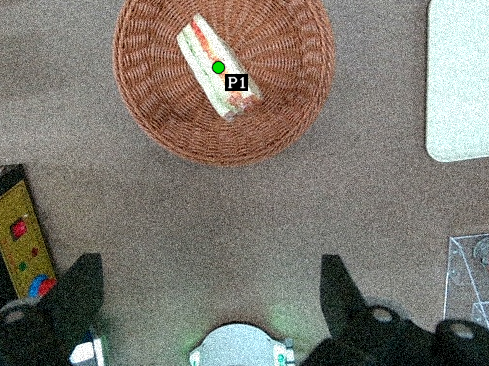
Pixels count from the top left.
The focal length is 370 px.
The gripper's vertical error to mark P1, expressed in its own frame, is 3.6 inches up.
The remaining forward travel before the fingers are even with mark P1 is 12.1 inches.
